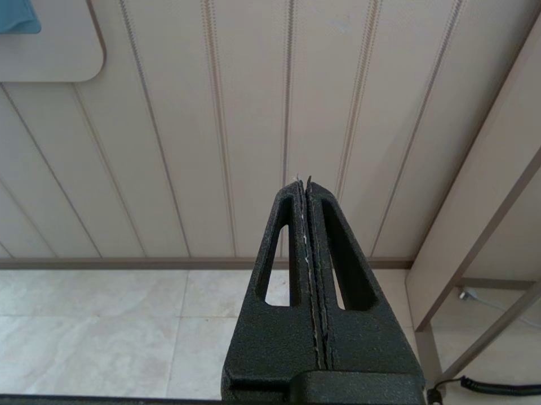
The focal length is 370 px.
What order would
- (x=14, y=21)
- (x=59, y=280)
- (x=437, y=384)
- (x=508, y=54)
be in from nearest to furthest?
(x=14, y=21) < (x=508, y=54) < (x=437, y=384) < (x=59, y=280)

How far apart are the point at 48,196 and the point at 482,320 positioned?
3.467 ft

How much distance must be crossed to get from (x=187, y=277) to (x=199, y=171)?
0.341 meters

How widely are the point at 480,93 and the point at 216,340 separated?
73.5 centimetres

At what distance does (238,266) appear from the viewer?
97.6 centimetres

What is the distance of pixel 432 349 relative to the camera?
869mm

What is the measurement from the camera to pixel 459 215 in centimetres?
71.2

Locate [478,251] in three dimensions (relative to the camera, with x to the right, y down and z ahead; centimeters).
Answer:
(37.4, 8.9, 66.1)

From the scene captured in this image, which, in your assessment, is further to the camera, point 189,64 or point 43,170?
point 43,170

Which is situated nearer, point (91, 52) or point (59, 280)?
point (91, 52)

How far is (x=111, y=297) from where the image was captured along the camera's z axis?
920 millimetres

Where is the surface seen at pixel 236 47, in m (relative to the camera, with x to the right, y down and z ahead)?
(-0.052, -0.238, 0.568)

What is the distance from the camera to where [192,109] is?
2.120 ft

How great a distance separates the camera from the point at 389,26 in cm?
54.4

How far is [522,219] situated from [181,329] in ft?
2.624

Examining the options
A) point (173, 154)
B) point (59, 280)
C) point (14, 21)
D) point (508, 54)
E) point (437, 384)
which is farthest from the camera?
point (59, 280)

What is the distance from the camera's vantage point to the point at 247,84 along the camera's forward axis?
2.007 ft

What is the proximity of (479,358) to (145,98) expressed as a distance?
90.3cm

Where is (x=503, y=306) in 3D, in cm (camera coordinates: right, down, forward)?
(59.7, 26.7, 93.6)

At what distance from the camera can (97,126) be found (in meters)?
0.668

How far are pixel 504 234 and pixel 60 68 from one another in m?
0.931

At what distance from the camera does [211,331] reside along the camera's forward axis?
866 mm

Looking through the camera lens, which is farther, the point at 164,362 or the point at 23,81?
the point at 164,362
